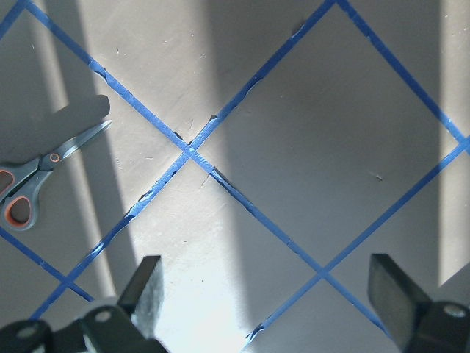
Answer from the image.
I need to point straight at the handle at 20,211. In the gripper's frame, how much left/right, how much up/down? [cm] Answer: 28.2 cm to the left / 5.6 cm down
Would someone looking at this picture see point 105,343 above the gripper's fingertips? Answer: no
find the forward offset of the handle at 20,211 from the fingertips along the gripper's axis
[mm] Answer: 239 mm
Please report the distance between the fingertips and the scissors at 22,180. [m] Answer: 0.353 m
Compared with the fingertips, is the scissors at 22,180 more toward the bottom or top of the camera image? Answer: top
